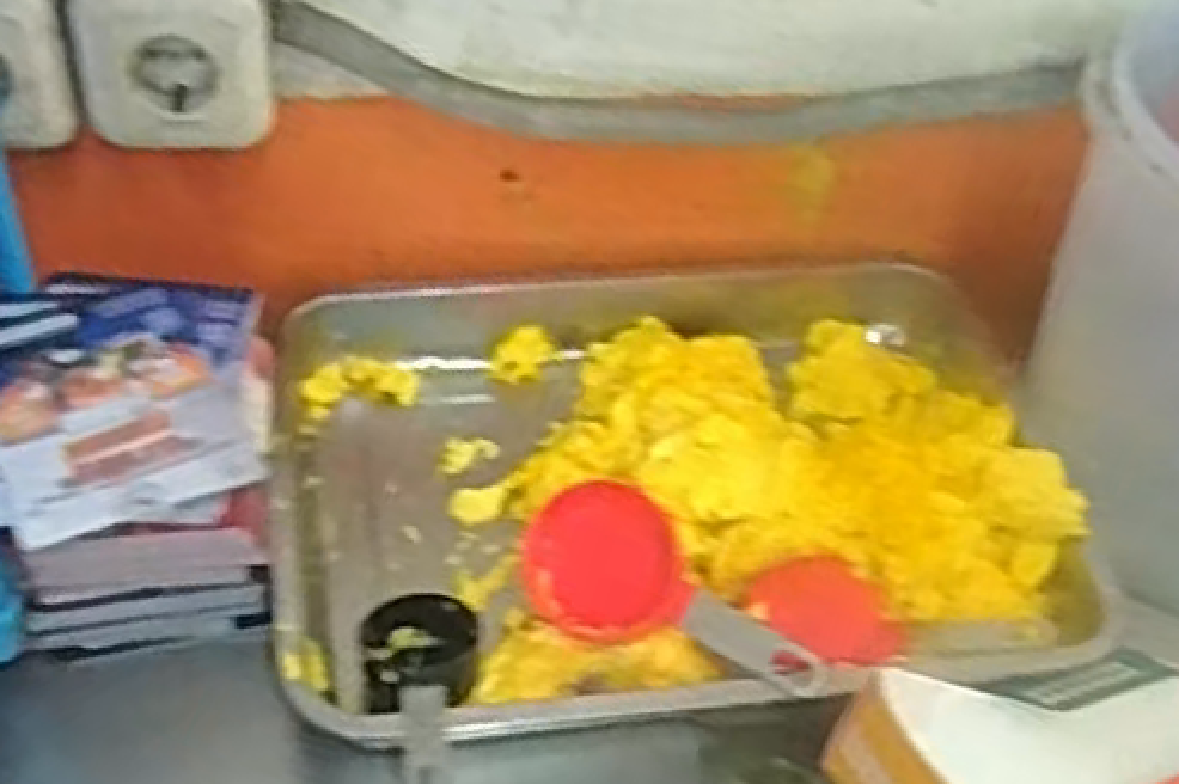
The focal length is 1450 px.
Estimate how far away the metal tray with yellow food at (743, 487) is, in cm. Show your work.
Opposite edges: (270, 579), (1082, 497)
True size: about 41.8 cm
Apparent size = sqrt((1082 - 270)^2 + (579 - 497)^2) = 816 px
Distance from the camera = focal length * true size / apparent size = 1450 * 41.8 / 816 = 74.3 cm
